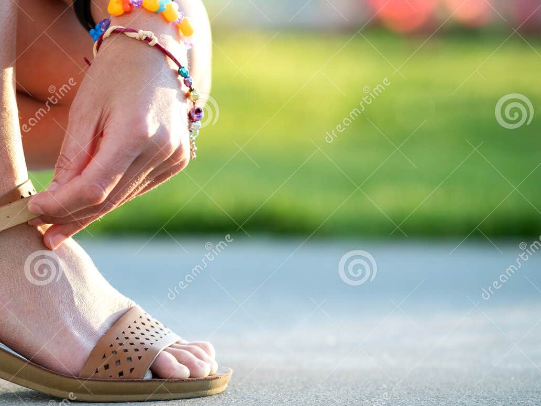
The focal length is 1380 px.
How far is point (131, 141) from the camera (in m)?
0.772
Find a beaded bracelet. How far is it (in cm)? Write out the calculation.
Position in the image: (181, 73)
Opposite edges: (120, 25), (200, 128)
Apparent size = sqrt((200 - 120)^2 + (128 - 25)^2) = 130 px
Real size: about 7.7 cm
Depth = focal length * real size / apparent size = 1380 * 7.7 / 130 = 81.7 cm
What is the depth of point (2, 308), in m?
0.830
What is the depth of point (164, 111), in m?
0.791
